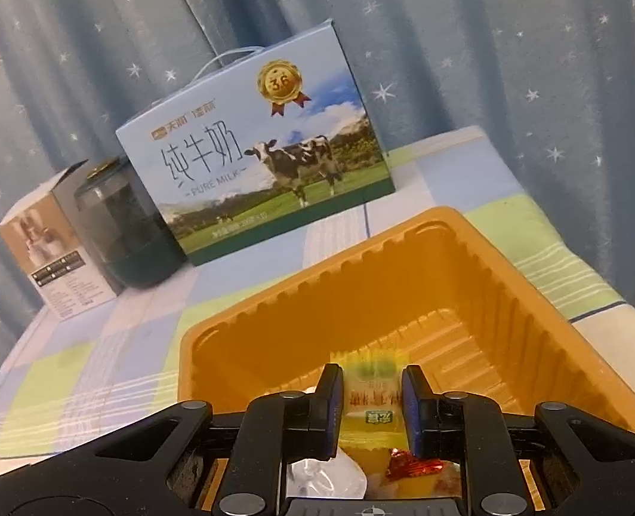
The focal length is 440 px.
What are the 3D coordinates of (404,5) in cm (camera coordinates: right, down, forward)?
(11.4, -36.3, 56.1)

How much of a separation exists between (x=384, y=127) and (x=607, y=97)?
15.77 inches

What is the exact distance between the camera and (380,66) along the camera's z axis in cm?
62.5

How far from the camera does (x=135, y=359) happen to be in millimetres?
457

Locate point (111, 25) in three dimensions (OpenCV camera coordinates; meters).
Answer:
(-0.376, -0.408, 0.658)

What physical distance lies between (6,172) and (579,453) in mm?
1001

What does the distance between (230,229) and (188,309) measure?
113mm

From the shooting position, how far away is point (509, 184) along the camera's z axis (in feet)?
1.412

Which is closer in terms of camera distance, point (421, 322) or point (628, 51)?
point (421, 322)

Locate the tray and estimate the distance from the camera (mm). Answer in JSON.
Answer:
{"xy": [314, 298], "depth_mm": 314}

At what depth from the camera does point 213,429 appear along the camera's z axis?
0.090 metres

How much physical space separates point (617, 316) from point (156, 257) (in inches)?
20.48

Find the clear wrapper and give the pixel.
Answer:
(323, 477)

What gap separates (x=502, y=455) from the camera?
0.067 meters

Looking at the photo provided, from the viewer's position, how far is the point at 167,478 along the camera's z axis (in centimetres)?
6.3

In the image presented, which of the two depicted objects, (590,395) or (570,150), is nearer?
(590,395)

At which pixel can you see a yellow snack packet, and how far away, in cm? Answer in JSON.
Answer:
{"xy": [372, 411], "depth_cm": 13.3}

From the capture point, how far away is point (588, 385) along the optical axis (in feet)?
0.531

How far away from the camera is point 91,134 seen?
2.351ft

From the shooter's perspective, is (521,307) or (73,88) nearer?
(521,307)
